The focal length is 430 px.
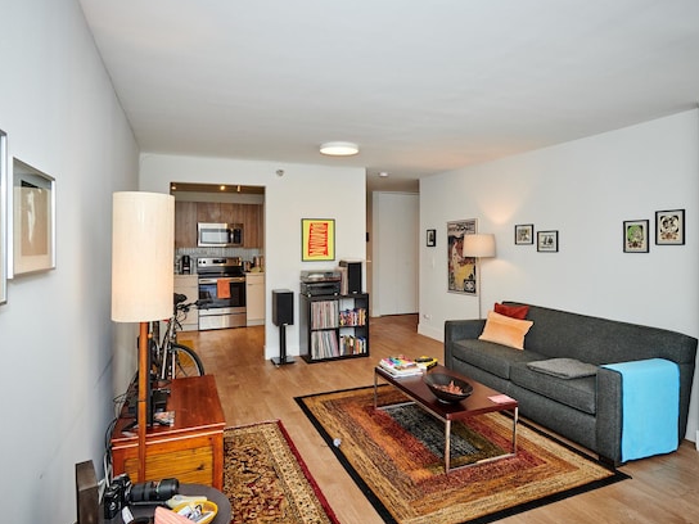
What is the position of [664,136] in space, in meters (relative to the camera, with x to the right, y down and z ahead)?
(2.67, -1.06, 3.52)

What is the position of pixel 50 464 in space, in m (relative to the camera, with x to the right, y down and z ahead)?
(-1.03, 0.70, 1.50)

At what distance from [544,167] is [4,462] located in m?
4.98

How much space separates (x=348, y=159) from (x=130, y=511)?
4625 millimetres

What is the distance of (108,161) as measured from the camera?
2842mm

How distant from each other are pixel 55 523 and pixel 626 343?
13.0ft

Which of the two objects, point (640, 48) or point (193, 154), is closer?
point (640, 48)

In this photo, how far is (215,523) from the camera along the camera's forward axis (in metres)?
1.43

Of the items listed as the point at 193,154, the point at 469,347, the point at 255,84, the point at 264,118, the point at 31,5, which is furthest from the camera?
the point at 193,154

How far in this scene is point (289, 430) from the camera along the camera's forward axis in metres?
3.48

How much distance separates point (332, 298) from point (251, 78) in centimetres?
336

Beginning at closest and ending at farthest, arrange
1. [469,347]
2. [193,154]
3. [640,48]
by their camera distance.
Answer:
[640,48]
[469,347]
[193,154]

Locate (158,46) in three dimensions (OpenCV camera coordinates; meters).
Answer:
(-1.03, -1.17, 2.34)

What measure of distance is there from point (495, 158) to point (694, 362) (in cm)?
307

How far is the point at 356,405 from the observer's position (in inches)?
158

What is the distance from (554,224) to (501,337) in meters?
1.36

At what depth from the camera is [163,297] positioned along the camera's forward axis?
1886 mm

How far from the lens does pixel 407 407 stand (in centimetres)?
391

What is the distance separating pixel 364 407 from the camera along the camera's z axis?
3937 millimetres

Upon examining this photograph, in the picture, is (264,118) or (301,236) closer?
(264,118)

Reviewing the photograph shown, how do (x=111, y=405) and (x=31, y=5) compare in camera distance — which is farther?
(x=111, y=405)

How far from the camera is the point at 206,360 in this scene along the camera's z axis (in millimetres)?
5667

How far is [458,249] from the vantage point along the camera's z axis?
6.10 meters
